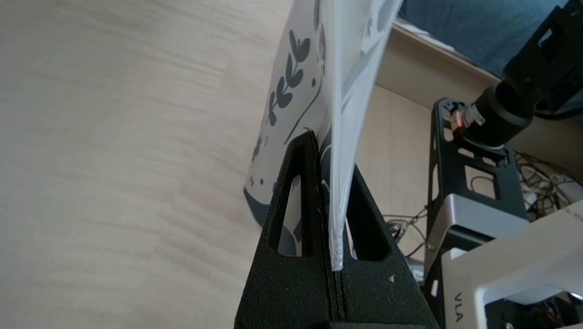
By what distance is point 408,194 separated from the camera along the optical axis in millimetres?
1325

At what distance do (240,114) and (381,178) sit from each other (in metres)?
1.103

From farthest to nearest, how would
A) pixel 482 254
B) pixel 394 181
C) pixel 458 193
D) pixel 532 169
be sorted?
1. pixel 532 169
2. pixel 394 181
3. pixel 458 193
4. pixel 482 254

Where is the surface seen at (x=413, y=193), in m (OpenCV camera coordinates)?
(0.438, 0.105, 1.332)

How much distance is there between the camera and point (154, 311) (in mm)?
180

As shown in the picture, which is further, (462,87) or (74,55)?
(462,87)

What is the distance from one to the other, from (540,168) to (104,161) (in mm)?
1922

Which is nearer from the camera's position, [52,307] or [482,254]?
[52,307]

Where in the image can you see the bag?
[340,50]

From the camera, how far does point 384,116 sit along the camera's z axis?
1497mm

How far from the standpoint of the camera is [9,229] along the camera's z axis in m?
0.178

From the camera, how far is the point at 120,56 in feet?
0.856

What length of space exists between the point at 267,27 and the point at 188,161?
16.7cm

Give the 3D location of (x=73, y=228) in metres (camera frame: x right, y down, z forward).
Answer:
(-0.113, 0.033, 0.188)

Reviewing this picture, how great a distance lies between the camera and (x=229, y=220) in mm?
225

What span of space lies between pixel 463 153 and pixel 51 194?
592mm

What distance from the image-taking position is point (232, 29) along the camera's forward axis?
0.321 meters

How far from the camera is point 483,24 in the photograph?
4.037 feet
